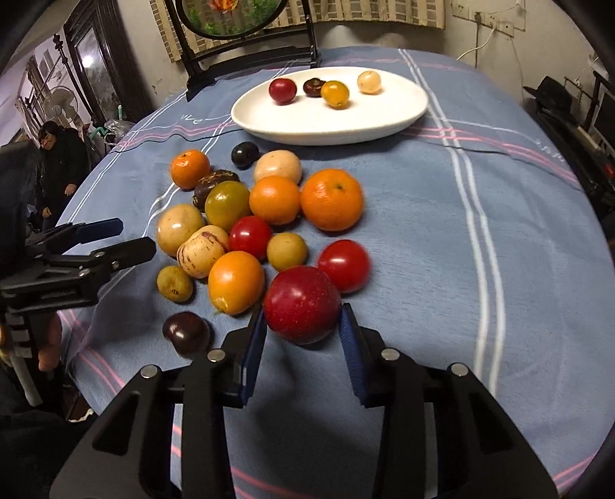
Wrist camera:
Could you tell me how far apart the small dark fruit located at x=186, y=332 and the white oval plate located at x=384, y=114 really are? Roughly is fine.

Estimated: 306 millimeters.

Ignore everything else; how wide is the red plum located at x=301, y=304? Roughly is fine.

36 millimeters wide.

Which sits in front relative to the camera, the red plum located at x=301, y=304 or the small dark fruit located at x=186, y=332?

I'd say the red plum.

